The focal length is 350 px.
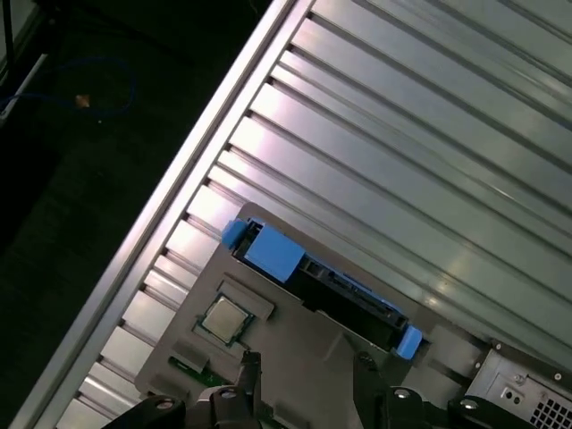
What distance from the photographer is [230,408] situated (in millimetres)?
99

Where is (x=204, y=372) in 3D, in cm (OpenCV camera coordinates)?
(-7.5, 14.0, 32.1)

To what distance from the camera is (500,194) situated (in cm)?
35.3

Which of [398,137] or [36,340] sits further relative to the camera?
[36,340]

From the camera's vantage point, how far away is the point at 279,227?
1.114 feet

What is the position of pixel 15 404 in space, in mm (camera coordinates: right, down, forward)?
(-870, 598, 1126)

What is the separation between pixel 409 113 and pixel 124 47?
115.9cm

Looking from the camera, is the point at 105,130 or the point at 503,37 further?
the point at 105,130

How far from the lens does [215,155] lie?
0.348m

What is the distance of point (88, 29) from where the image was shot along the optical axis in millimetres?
1176

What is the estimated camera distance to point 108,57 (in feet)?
3.851

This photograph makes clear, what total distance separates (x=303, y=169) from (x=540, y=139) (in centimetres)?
24.3

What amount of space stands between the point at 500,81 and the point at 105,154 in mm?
1148

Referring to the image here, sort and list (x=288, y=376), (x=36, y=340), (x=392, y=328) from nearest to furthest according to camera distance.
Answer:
(x=392, y=328)
(x=288, y=376)
(x=36, y=340)

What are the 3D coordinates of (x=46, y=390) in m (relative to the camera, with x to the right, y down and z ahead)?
(-0.227, 0.163, 0.332)

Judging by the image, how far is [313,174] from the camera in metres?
0.350

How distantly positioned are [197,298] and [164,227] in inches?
3.01

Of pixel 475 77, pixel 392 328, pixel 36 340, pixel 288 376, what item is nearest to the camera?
pixel 392 328

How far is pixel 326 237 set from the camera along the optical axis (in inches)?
13.68

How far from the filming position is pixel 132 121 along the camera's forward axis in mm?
1167

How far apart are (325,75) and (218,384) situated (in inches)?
12.28

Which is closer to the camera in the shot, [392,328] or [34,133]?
[392,328]

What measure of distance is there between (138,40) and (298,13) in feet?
3.429
